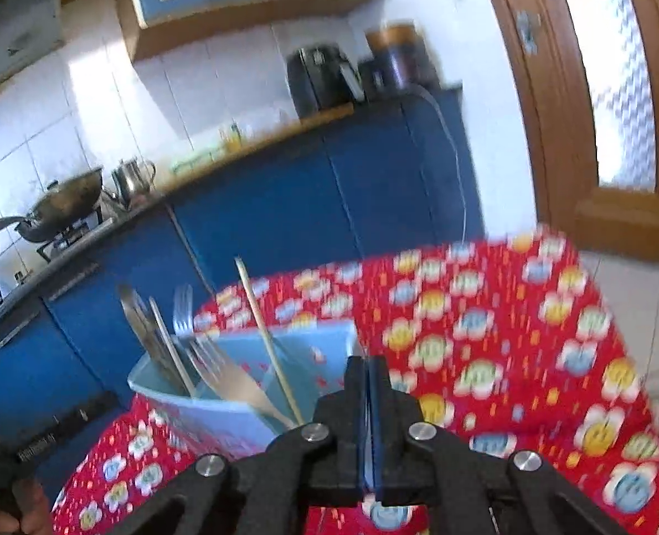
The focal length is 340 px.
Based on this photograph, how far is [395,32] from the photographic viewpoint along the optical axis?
1126mm

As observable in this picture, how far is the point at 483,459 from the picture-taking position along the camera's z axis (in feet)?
0.215

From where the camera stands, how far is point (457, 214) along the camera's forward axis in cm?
139.7

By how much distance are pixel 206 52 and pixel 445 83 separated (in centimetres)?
103.0

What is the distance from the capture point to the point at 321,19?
1358 millimetres

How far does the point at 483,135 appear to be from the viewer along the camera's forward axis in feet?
4.265

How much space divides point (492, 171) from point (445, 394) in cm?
139.6

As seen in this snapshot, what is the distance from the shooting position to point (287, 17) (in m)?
1.206

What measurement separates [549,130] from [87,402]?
59.05 inches

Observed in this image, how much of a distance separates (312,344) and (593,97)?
52.14 inches

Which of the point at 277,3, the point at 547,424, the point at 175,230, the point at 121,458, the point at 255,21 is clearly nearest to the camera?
the point at 547,424

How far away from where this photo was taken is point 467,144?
1375 millimetres

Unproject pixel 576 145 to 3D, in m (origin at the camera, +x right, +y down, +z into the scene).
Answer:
(0.934, -0.489, 0.993)

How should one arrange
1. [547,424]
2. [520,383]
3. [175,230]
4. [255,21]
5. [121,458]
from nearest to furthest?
[547,424] → [520,383] → [121,458] → [175,230] → [255,21]

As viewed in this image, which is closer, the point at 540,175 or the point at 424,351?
the point at 424,351

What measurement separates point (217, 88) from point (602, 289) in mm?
1680

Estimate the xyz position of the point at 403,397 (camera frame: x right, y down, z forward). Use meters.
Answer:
(0.022, 0.039, 0.095)

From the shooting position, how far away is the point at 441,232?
4.407ft

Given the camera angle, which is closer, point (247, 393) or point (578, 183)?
point (247, 393)

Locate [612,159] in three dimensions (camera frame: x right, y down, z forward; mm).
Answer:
(1047, -426, 901)

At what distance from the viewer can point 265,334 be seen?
0.729ft

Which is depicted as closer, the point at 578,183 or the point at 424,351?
the point at 424,351

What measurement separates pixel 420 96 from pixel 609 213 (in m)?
0.887
